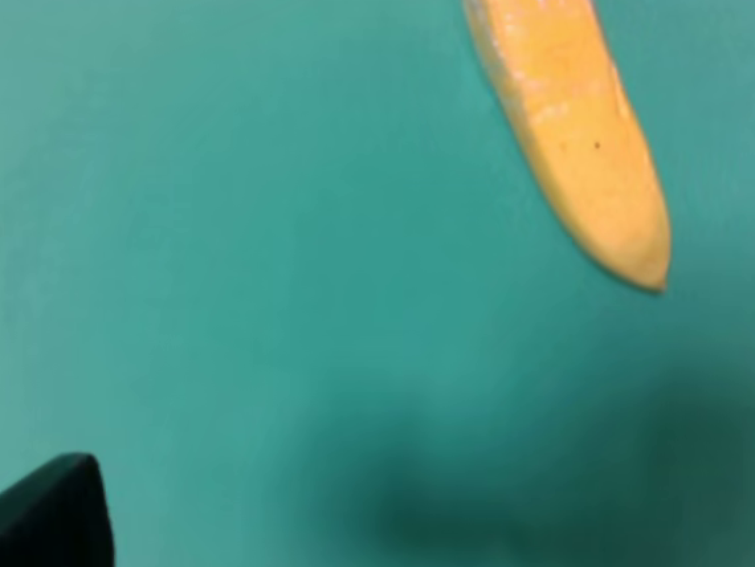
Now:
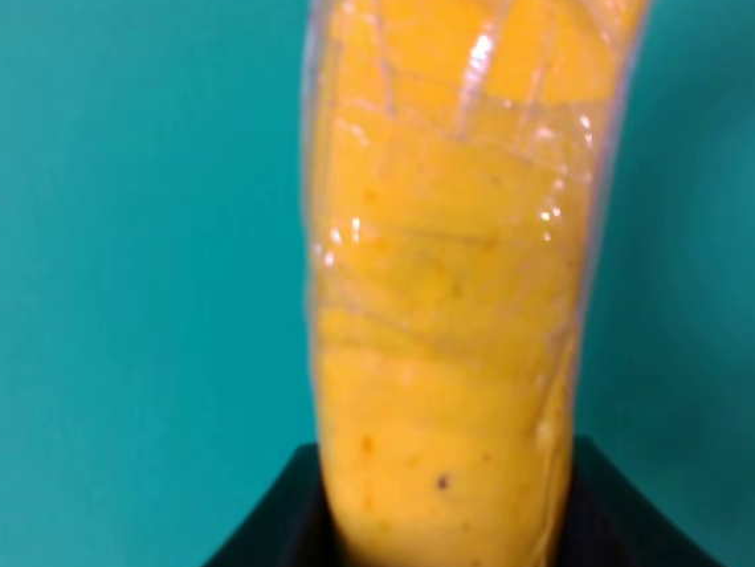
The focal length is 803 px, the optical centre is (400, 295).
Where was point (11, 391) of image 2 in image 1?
[103, 251]
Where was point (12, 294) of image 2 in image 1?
[138, 139]
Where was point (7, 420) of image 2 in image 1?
[88, 284]
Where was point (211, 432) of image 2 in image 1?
[316, 362]
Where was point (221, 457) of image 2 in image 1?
[320, 394]
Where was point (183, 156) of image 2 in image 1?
[382, 35]
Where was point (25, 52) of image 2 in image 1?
out of view
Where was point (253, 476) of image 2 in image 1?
[348, 424]
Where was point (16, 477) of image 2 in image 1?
[79, 353]
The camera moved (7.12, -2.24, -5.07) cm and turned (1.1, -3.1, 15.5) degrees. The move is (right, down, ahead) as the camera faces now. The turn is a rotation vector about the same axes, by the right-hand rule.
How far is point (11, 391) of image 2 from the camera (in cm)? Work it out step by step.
In image 1: (103, 251)
Lens distortion: small
Without the rotation = (103, 251) rotated by (-1.1, 3.1, -15.5) degrees = (152, 341)
Parallax in x = 152 - 11 = 141 px
Pixels from centre = 152 - 400 = -248 px
Depth = (focal length · move right - pixels from centre · move ahead) / parallax = (803 · 7.12 - (-248) · (-5.07)) / 141 = (5717.36 - 1257.36) / 141 = 4460 / 141 = 31.6 cm
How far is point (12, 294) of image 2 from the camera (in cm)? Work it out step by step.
In image 1: (138, 139)
Lens distortion: small
Without the rotation = (138, 139) rotated by (-1.1, 3.1, -15.5) degrees = (156, 226)
Parallax in x = 156 - 12 = 144 px
Pixels from centre = 156 - 400 = -244 px
Depth = (focal length · move right - pixels from centre · move ahead) / parallax = (803 · 7.12 - (-244) · (-5.07)) / 144 = (5717.36 - 1237.08) / 144 = 4480.28 / 144 = 31.1 cm
